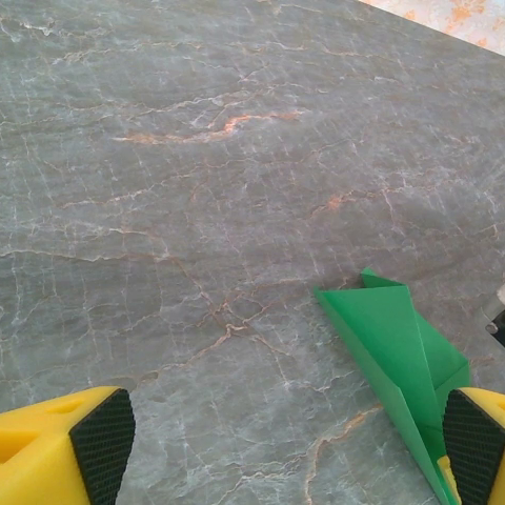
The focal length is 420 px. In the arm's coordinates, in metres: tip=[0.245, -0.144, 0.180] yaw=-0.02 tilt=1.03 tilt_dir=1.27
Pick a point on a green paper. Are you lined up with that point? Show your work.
Green paper: pixel (408, 362)
Spot straight below the gripper: (166, 454)
Gap right in the picture ≈ 0.136 m
Gap up in the picture ≈ 0.053 m
Picture right, in the arm's axes = (cos(yaw), sin(yaw)) = (cos(-0.02), sin(-0.02)) = (1.000, -0.020)
Picture up, in the arm's axes = (-sin(yaw), cos(yaw)) = (0.020, 1.000)
Move = gap right · picture right + gap up · picture up = 0.136 · (1.000, -0.020) + 0.053 · (0.020, 1.000) = (0.137, 0.050) m
Target = tip + move = (0.245, -0.144) + (0.137, 0.050) = (0.382, -0.094) m
Distance to move = √(0.137² + 0.050²) = 0.146 m
Lined up (within 0.02 m)? 0.146 ≥ 0.02, so no
